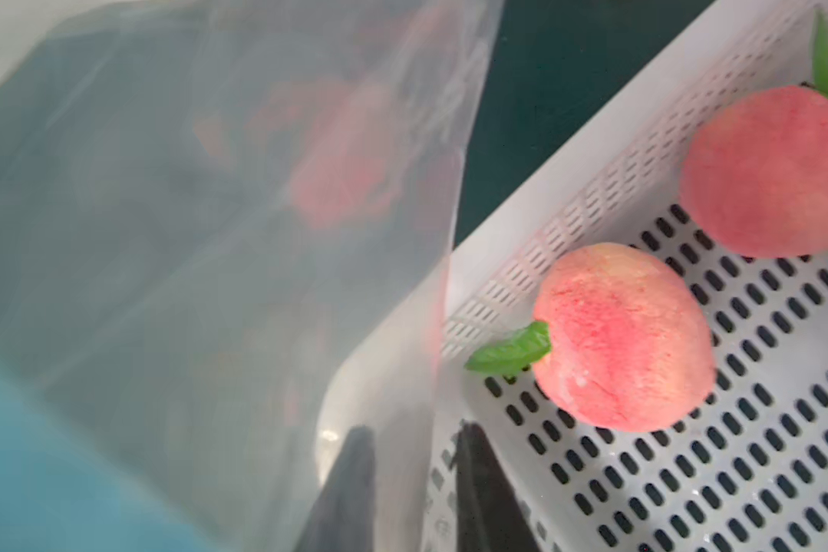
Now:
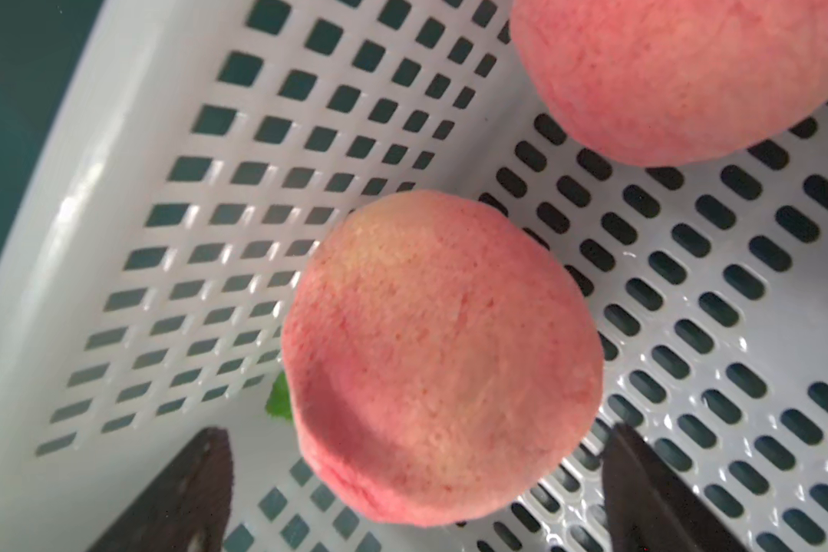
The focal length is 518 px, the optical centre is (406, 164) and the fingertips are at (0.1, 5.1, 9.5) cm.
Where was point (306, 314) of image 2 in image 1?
[587, 295]
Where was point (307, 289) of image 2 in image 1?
[581, 281]
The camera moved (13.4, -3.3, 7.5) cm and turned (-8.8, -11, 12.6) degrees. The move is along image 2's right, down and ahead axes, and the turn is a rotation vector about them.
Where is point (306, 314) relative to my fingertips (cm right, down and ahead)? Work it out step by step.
Match in image 1: (587, 295)
Lens distortion: small
With the camera's turn undone = (587, 295) rotated by (8.8, 11, -12.6) degrees = (720, 165)
Parallax in x = 720 - 306 = 414 px
Pixels from centre = 720 - 406 = 314 px
Depth = (focal length · move right - pixels from centre · move ahead) / parallax = (518 · 13.4 - 314 · 7.5) / 414 = (6941.2 - 2355) / 414 = 4586.2 / 414 = 11.1 cm
Right of the camera ≈ -2.2 cm
Down from the camera ≈ 3.0 cm
Offset = (right, down, depth) - fingertips = (-2.2, 3.0, 11.1) - (0.1, 5.1, 9.5) = (-2.3, -2.1, 1.6) cm
Is that point where the fingertips would close? no
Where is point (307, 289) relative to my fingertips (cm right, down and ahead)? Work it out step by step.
Match in image 1: (581, 281)
Lens distortion: small
With the camera's turn undone = (581, 281) rotated by (8.8, 11, -12.6) degrees = (711, 152)
Parallax in x = 711 - 307 = 404 px
Pixels from centre = 711 - 406 = 305 px
Depth = (focal length · move right - pixels from centre · move ahead) / parallax = (518 · 13.4 - 305 · 7.5) / 404 = (6941.2 - 2287.5) / 404 = 4653.7 / 404 = 11.5 cm
Right of the camera ≈ -2.2 cm
Down from the camera ≈ 2.6 cm
Offset = (right, down, depth) - fingertips = (-2.2, 2.6, 11.5) - (0.1, 5.1, 9.5) = (-2.3, -2.5, 2.0) cm
Is that point where the fingertips would close? no
